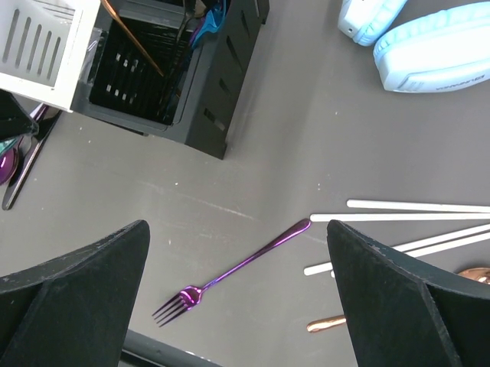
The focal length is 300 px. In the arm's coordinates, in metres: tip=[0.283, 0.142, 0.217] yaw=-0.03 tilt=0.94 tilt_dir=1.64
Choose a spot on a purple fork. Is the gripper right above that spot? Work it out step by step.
Purple fork: pixel (186, 300)
Going straight down, the gripper lands at: (264, 214)
Offset right in the picture ≈ -0.095 m
Offset up in the picture ≈ -0.105 m
Picture right, in the arm's axes = (cos(yaw), sin(yaw)) = (cos(-0.03), sin(-0.03)) = (1.000, -0.030)
Picture up, in the arm's axes = (-sin(yaw), cos(yaw)) = (0.030, 1.000)
Move = offset right * picture right + offset up * picture up = -0.095 * (1.000, -0.030) + (-0.105) * (0.030, 1.000) = (-0.098, -0.102) m
New position = tip + move = (0.283, 0.142) + (-0.098, -0.102) = (0.185, 0.040) m
Length of the move = sqrt((-0.098)^2 + (-0.102)^2) = 0.141 m
Lined up (within 0.02 m)? 0.141 >= 0.02, so no
